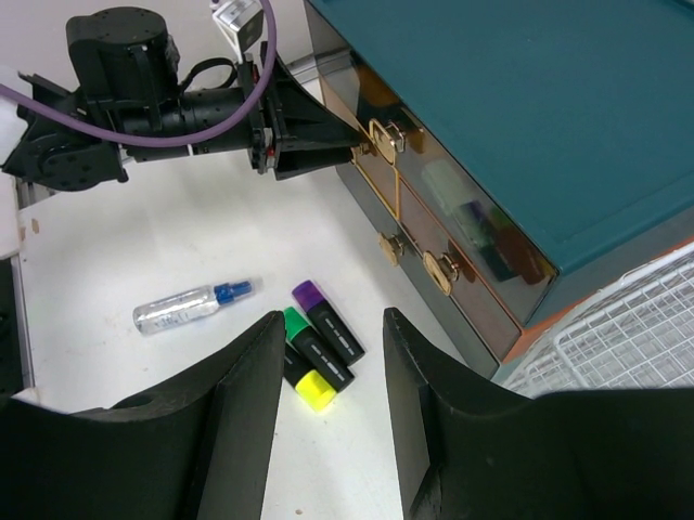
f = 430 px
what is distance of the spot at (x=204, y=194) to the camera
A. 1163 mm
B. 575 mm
B.
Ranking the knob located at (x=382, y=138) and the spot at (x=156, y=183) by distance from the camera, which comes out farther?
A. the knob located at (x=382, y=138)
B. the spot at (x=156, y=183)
B.
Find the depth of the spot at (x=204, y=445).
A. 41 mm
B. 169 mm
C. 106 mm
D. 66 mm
D.
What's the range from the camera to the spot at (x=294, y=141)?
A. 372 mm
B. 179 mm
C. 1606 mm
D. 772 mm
A.
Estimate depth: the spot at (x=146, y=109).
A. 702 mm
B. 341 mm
B.
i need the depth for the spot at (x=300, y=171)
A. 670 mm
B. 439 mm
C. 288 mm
B.
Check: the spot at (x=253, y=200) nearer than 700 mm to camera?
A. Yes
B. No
A.
